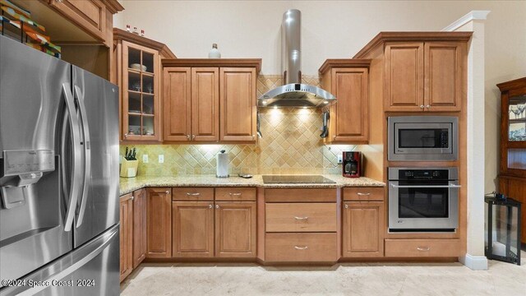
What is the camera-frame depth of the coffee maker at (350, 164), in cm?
302.9
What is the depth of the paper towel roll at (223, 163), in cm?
303.7
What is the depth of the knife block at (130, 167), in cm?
296.7
